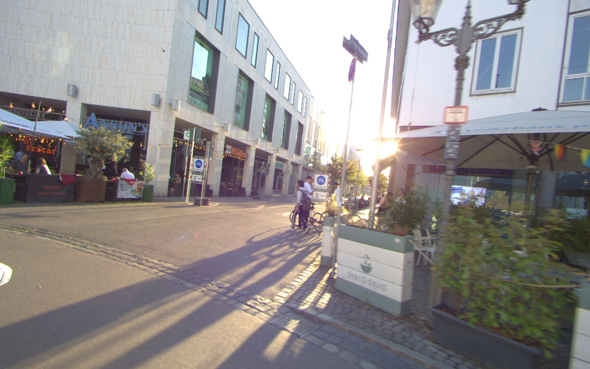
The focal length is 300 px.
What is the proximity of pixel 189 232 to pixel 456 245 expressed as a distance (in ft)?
21.0

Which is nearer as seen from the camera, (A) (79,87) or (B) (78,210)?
(B) (78,210)

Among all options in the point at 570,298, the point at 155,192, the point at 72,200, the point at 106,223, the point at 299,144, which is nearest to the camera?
the point at 570,298

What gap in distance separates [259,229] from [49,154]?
19.9 m

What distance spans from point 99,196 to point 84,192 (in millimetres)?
487

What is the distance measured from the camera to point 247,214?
13.5 metres

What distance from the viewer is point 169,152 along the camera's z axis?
52.8 ft

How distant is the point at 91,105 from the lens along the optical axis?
15822 mm

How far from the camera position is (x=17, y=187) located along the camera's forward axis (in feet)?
32.4

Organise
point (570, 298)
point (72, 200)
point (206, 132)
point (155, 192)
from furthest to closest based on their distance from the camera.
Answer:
point (206, 132)
point (155, 192)
point (72, 200)
point (570, 298)

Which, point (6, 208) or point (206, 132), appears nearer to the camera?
point (6, 208)

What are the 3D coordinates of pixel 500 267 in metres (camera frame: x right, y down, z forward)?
(1.94, 0.68, 2.87)

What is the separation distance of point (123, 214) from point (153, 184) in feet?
21.7

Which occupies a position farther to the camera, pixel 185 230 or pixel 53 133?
pixel 53 133

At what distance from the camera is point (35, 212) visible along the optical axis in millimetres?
8106

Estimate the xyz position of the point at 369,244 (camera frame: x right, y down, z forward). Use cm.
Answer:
(104, 72, 433)

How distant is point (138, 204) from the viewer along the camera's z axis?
12248 millimetres

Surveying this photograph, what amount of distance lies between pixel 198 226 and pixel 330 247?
14.4 feet

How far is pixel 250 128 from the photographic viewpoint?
82.8ft

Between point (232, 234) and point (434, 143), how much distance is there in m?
5.49

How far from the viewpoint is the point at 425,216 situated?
8005 millimetres

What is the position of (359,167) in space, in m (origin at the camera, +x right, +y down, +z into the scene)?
(4.45, -1.72, 21.37)

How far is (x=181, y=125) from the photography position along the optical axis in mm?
19005
